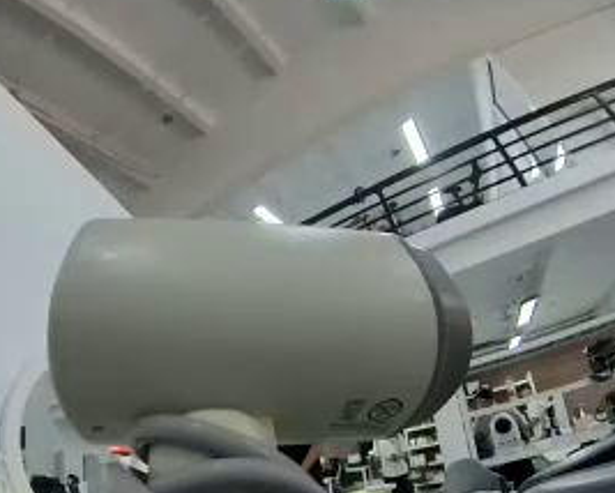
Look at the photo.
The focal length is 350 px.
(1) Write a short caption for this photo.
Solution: A pale grey hair dryer fills the foreground of a bright indoor space with a railed upper level.
(2) In three-dimensional space, how far apart are the barrel @ 249,330 and point 180,178 in metres?
Solution: About 5.60 m.
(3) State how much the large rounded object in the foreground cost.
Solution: The photo can't show its price.
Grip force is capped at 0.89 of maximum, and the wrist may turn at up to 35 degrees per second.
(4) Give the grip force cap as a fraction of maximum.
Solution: 0.89 of maximum
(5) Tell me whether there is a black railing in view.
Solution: Yes, a black railing runs along the upper level.
